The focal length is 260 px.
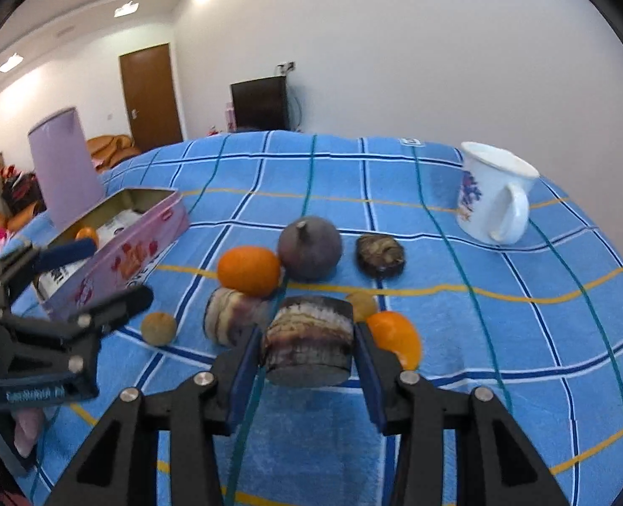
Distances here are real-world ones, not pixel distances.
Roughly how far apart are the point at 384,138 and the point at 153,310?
375mm

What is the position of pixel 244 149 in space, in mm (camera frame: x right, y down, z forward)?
(-106, -168, 384)

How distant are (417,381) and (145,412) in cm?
8.8

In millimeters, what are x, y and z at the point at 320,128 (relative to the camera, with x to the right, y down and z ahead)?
(65, -855, 1624)

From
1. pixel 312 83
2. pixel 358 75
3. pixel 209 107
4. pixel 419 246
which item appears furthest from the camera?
pixel 209 107

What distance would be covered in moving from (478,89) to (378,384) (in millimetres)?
1271

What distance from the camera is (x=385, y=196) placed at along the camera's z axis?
0.328 m

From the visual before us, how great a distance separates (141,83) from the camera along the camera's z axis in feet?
9.159

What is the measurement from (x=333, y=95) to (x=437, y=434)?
1716mm

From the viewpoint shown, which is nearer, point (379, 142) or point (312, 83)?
point (379, 142)

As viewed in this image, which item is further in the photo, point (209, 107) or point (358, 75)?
point (209, 107)

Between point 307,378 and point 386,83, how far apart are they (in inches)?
57.24

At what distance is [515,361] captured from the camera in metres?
0.128

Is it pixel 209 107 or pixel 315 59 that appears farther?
pixel 209 107

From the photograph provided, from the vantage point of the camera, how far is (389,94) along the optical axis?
45.15 inches

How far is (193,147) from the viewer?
1.329 feet

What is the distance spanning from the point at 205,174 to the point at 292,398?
1.187 ft

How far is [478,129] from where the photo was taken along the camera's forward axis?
88.8 centimetres

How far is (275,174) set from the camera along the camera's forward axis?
14.30 inches

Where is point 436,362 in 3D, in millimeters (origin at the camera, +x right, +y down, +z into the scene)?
(80, 68, 140)

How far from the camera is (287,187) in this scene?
0.349 m

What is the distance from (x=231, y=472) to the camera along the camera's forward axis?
9.1 centimetres

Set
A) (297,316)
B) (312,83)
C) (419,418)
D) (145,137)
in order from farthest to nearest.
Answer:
(145,137) > (312,83) > (297,316) > (419,418)
